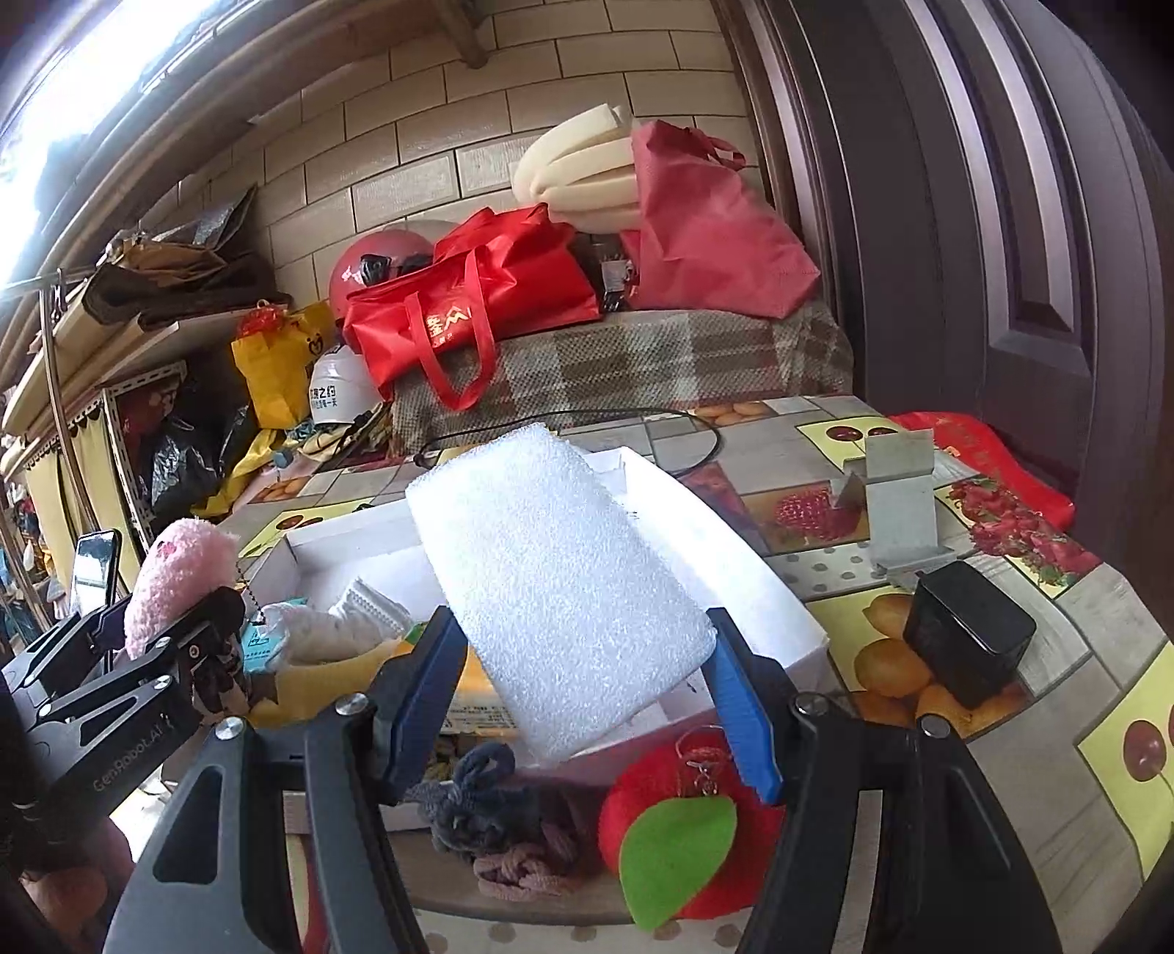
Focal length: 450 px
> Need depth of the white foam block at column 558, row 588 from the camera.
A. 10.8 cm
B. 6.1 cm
A. 10.8 cm
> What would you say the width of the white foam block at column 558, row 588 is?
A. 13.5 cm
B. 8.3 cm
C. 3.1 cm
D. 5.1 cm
D. 5.1 cm
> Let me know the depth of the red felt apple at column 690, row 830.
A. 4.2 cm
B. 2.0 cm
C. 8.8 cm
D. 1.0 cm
C. 8.8 cm
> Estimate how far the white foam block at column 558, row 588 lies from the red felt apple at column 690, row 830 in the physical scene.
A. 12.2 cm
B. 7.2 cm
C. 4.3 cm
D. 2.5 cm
B. 7.2 cm
